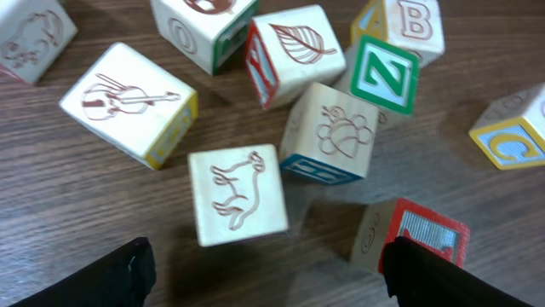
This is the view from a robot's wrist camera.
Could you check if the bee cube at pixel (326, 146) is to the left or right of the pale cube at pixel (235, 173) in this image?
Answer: Right
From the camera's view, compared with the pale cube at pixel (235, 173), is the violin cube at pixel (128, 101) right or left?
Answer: Left
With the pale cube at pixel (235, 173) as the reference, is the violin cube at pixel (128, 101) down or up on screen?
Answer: Up
